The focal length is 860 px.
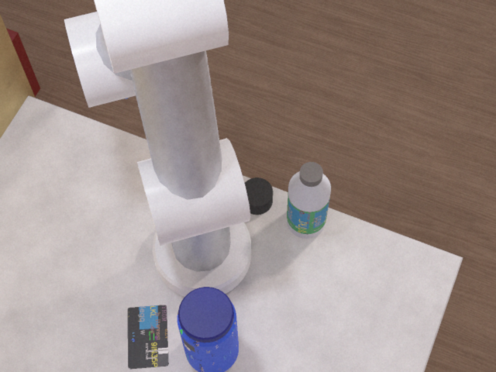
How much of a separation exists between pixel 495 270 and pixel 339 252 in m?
0.805

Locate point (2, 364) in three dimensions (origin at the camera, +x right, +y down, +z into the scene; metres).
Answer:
(-0.327, 0.238, 1.141)

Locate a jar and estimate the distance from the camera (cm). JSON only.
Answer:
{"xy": [208, 329], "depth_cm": 100.4}

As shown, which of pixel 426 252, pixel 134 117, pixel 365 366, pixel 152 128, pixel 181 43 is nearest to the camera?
pixel 181 43

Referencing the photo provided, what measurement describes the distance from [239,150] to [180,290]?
3.001 ft

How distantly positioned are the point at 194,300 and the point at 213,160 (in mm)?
177

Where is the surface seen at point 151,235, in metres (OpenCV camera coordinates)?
(-0.138, 0.070, 1.226)

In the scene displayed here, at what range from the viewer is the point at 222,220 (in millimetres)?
1013

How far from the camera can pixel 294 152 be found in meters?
2.039

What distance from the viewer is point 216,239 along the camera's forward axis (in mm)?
1088

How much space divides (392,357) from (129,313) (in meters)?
0.360

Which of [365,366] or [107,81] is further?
[365,366]

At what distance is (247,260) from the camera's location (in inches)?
46.12

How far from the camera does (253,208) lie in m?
1.222

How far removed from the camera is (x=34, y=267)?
47.45 inches

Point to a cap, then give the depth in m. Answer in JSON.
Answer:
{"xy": [259, 195], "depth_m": 1.221}

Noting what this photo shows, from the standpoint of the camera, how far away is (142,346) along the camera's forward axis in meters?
1.149

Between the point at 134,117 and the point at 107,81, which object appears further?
the point at 134,117

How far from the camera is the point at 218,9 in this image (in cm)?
78.5
